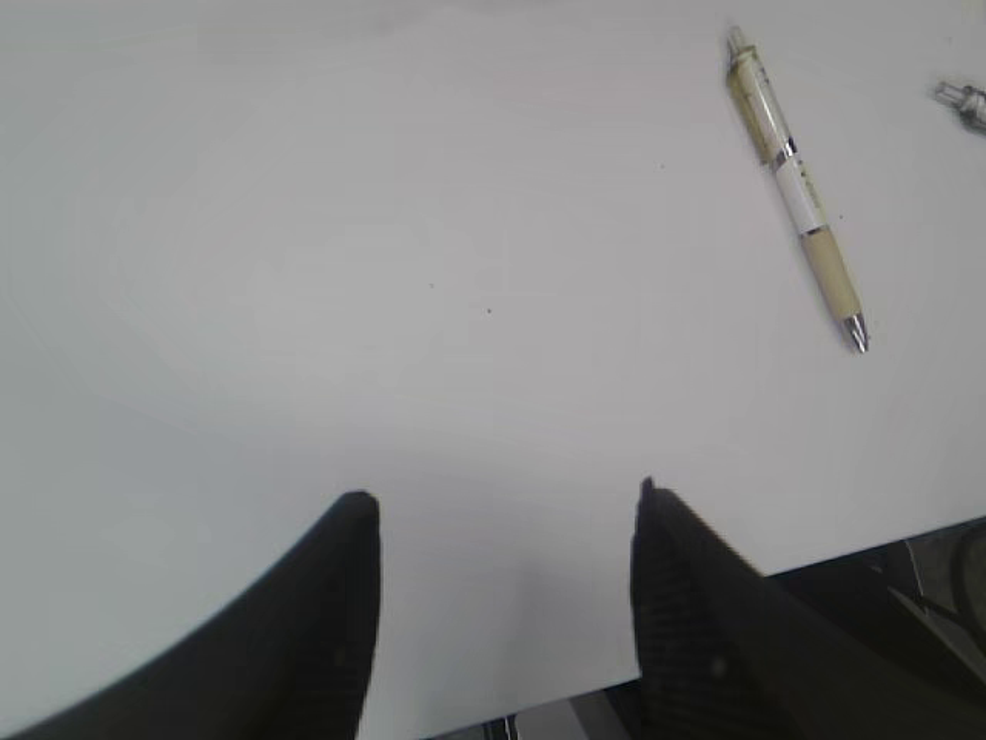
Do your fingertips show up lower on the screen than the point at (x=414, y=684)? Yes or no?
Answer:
no
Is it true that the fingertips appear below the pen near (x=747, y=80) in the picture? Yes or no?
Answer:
yes
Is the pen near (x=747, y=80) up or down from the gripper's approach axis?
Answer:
up
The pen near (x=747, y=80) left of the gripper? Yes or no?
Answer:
no
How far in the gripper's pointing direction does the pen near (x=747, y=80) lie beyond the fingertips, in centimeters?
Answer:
24.2 centimeters
